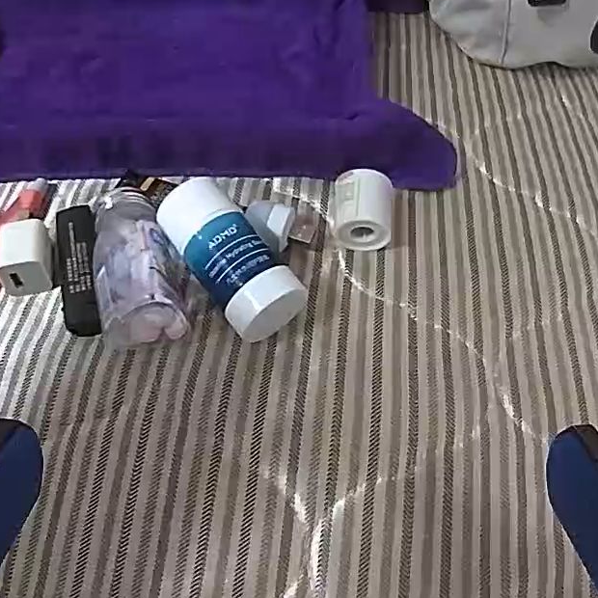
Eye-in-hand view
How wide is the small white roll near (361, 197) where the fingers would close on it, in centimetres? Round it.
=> 3
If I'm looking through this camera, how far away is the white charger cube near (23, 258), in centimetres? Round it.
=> 27
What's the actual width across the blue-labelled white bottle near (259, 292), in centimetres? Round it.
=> 3
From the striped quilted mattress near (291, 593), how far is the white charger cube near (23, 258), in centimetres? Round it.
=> 20
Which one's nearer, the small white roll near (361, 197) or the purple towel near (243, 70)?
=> small white roll
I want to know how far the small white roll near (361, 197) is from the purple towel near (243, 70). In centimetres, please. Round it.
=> 16
